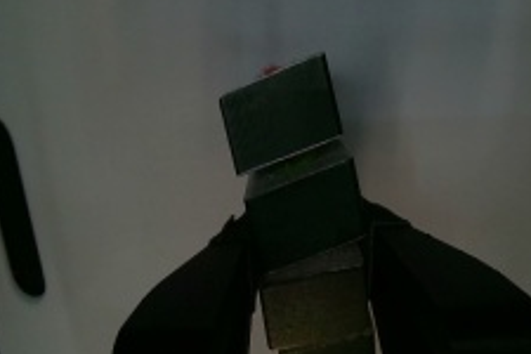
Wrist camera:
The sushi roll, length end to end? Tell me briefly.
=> Lengthwise, the sushi roll comes in at around 3.4 centimetres.
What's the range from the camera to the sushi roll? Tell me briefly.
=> The sushi roll sits 11.5 centimetres from the camera.
